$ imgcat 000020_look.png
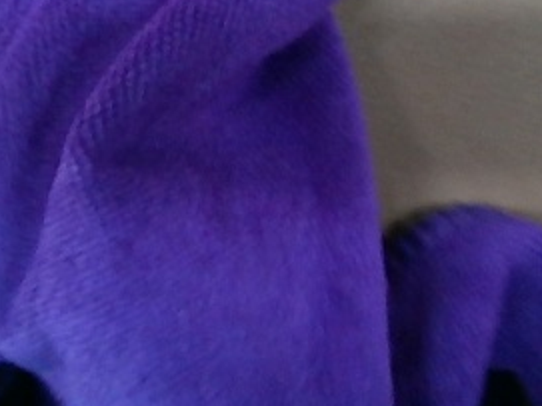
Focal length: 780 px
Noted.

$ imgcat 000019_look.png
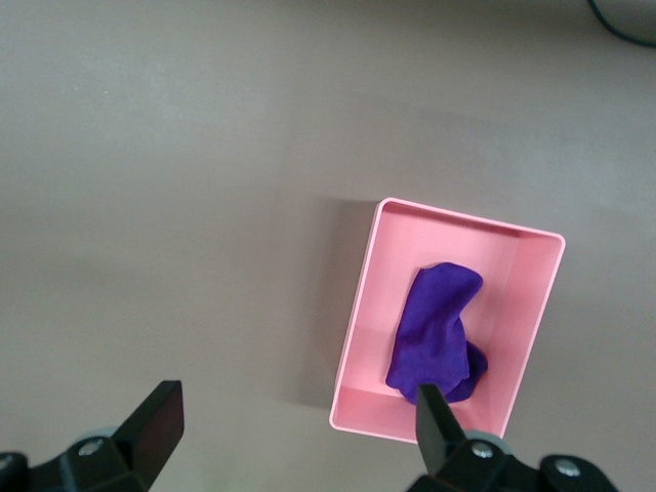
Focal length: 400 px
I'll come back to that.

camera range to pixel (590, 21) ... 54.0 centimetres
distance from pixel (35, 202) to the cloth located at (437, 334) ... 62.7 centimetres
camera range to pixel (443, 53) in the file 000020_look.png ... 13.4 centimetres
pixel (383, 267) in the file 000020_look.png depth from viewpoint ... 14.2 centimetres
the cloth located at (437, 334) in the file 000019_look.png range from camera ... 58.8 centimetres
